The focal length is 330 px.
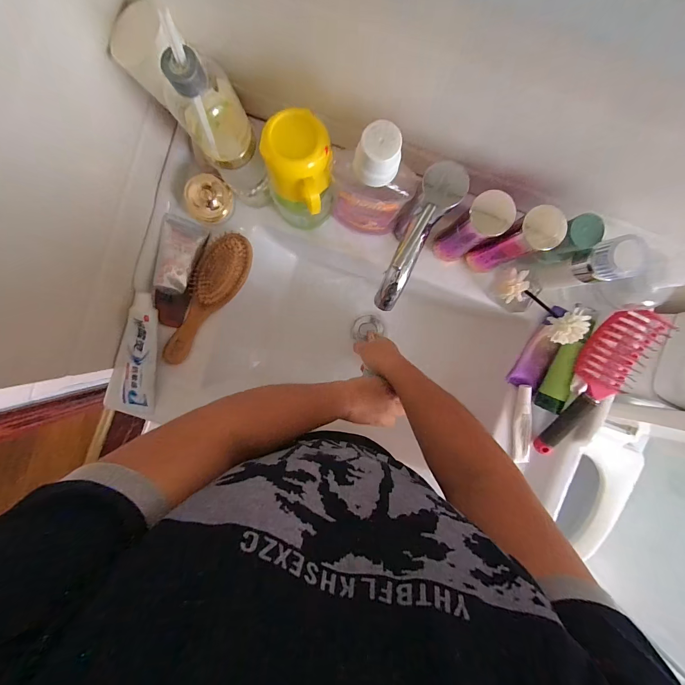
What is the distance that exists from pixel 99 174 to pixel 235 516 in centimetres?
40.5

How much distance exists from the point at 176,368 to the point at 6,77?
351mm

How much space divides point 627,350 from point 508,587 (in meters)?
0.433

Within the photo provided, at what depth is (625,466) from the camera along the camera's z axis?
892mm

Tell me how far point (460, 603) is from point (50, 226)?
476 millimetres

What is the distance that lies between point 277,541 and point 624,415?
862 millimetres

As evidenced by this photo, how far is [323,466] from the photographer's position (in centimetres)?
25.3

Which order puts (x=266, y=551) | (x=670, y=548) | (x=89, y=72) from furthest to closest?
(x=670, y=548), (x=89, y=72), (x=266, y=551)

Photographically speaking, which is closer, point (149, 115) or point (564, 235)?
point (564, 235)

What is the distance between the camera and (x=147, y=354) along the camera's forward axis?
1.573 ft

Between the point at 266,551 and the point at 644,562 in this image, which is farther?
the point at 644,562

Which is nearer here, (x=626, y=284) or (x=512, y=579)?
(x=512, y=579)

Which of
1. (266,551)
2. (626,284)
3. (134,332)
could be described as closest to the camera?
(266,551)

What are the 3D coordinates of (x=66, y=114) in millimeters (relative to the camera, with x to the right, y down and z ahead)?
(-267, -221, 317)

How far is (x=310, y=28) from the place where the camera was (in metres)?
0.341

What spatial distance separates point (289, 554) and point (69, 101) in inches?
17.41

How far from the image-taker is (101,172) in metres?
0.374

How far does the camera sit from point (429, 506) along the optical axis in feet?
0.752

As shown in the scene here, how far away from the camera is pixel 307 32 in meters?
0.343

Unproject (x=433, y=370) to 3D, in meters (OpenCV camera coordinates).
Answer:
(0.175, 0.054, 0.625)

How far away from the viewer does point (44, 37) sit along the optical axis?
0.277 m

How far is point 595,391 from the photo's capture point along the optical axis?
45.3cm

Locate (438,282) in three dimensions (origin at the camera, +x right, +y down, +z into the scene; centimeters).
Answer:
(16.9, -10.6, 57.2)
